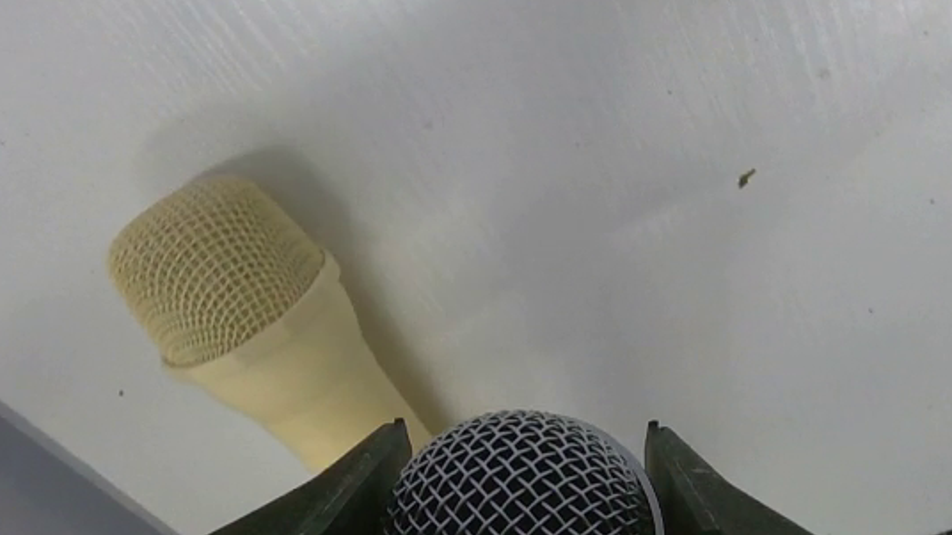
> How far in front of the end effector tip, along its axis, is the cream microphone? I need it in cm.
3.0
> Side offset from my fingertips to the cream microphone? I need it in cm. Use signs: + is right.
-6.7
